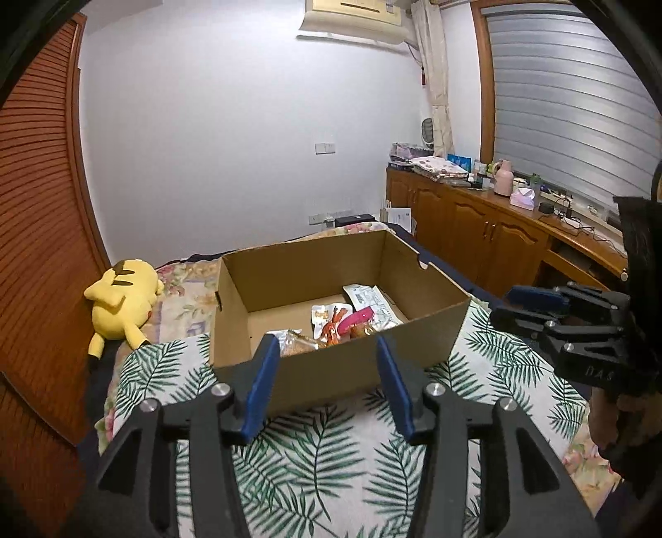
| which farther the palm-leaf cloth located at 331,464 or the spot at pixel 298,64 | The spot at pixel 298,64 |
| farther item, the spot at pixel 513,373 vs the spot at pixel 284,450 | The spot at pixel 513,373 |
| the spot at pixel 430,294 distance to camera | 37 centimeters |
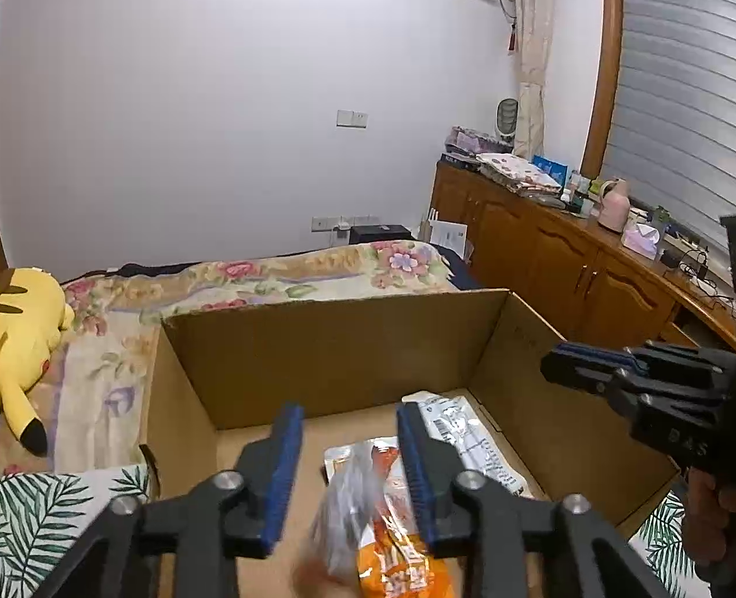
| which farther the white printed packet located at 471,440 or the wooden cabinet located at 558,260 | The wooden cabinet |
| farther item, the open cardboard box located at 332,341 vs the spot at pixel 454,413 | The spot at pixel 454,413 |
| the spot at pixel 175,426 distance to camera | 18 centimeters |
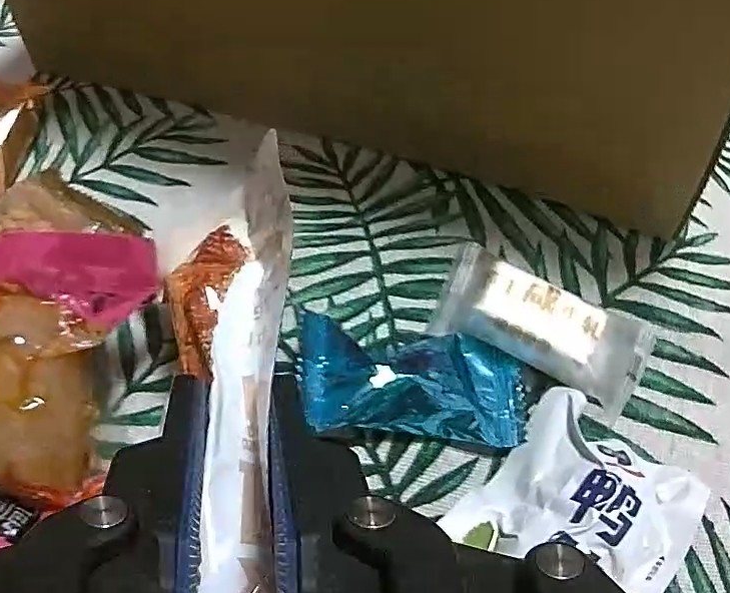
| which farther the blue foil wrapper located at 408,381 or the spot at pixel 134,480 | The blue foil wrapper located at 408,381 |
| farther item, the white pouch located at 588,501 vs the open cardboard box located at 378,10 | The open cardboard box |
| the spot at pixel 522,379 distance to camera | 17 centimeters |
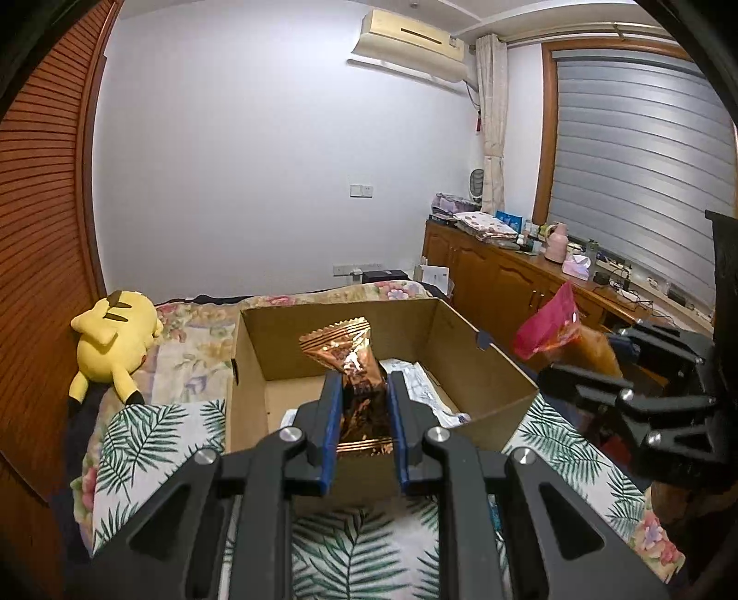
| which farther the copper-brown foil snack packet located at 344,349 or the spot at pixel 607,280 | The spot at pixel 607,280 |
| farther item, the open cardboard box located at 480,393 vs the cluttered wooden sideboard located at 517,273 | The cluttered wooden sideboard |
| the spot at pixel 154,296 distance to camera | 162 centimeters |
